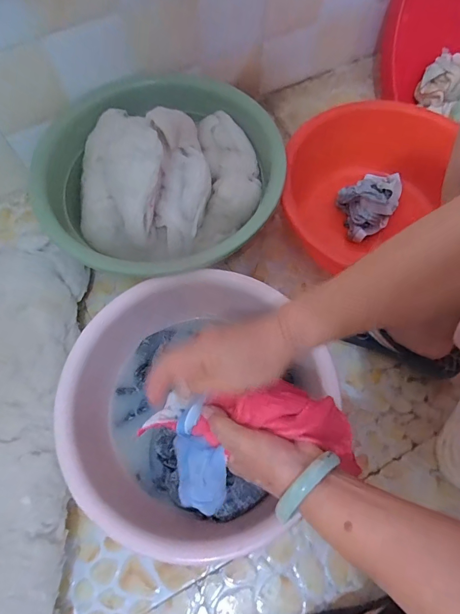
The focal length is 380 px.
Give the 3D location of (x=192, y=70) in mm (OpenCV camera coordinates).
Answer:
(-79, -494, 787)

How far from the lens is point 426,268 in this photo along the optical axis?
0.30m

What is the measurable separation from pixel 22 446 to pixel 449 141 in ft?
3.14

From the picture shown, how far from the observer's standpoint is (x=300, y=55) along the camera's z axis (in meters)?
0.95

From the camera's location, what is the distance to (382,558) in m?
0.28

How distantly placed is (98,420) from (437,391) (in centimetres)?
58.8

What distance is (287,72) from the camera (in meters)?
0.98

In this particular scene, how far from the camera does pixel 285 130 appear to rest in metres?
0.94

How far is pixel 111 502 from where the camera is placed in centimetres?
49.0

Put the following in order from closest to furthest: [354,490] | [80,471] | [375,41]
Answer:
[354,490] → [80,471] → [375,41]

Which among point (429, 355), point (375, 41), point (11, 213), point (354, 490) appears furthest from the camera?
point (375, 41)

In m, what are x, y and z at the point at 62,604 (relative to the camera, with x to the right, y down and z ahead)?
(-0.252, 0.448, 0.567)

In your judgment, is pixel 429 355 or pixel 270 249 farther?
pixel 270 249

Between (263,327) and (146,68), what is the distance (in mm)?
635

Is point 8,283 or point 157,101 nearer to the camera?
point 8,283

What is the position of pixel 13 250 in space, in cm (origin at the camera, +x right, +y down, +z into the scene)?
(-41.7, -10.9, 72.5)

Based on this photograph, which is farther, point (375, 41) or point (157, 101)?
point (375, 41)

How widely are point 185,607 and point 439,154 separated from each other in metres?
0.94

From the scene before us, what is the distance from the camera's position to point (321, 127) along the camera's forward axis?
2.511ft

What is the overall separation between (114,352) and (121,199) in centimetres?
26.4

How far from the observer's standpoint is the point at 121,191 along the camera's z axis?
2.150 feet

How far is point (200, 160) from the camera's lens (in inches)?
27.28

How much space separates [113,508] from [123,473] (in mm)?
91
